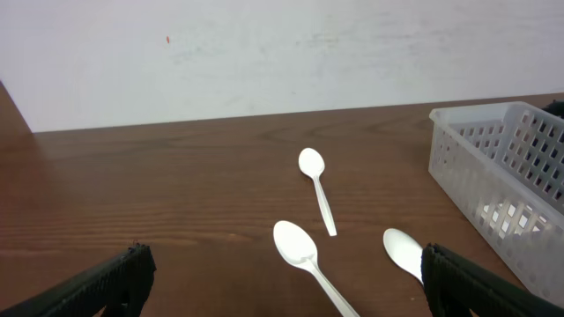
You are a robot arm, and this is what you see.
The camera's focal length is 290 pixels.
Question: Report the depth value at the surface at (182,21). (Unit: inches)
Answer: 20.0

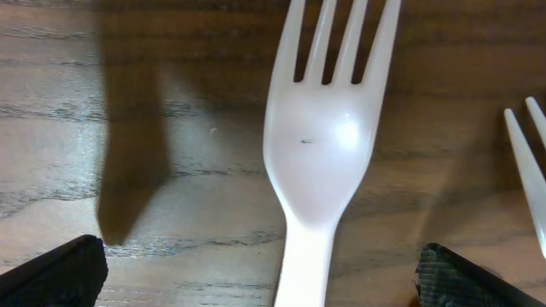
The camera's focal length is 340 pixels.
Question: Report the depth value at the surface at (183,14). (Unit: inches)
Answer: 2.7

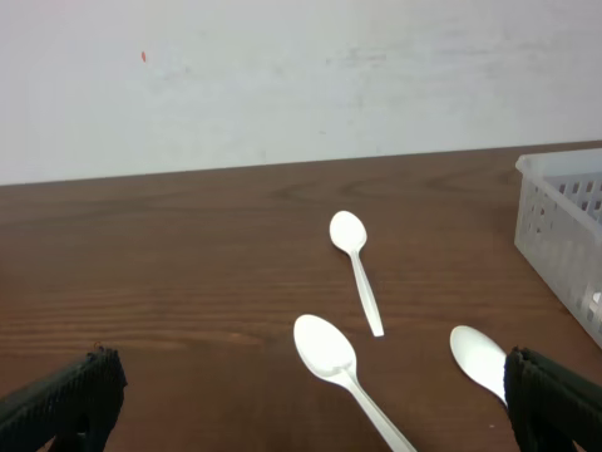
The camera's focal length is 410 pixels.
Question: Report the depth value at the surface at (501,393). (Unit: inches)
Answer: 10.4

